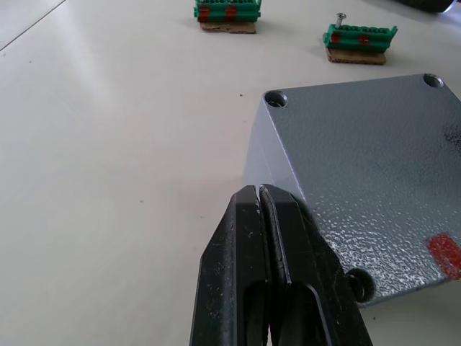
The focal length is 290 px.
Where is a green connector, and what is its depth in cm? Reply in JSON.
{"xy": [210, 14], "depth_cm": 20.6}
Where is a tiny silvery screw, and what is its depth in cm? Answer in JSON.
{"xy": [341, 16], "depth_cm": 19.3}
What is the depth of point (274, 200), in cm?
8.5
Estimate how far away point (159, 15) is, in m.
0.217
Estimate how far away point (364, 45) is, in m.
0.200
